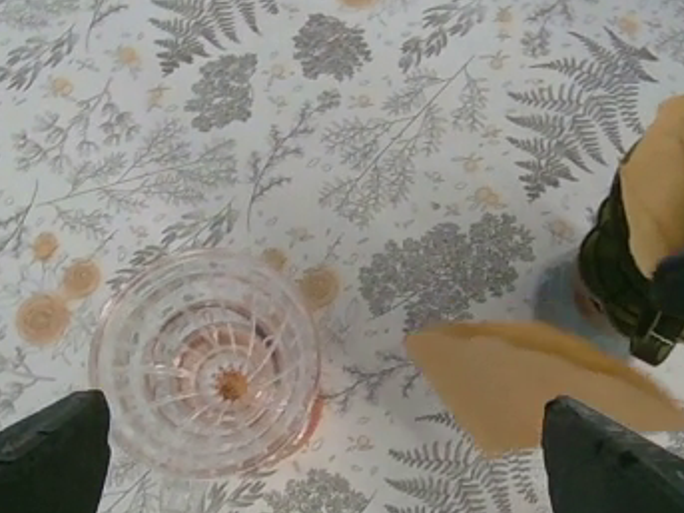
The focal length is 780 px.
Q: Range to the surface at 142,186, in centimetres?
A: 59.6 cm
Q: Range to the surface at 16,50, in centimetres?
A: 63.2 cm
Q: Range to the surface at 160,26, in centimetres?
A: 63.5 cm
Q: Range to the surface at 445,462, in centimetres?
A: 53.2 cm
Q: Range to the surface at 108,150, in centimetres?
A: 60.5 cm
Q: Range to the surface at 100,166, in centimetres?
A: 60.2 cm
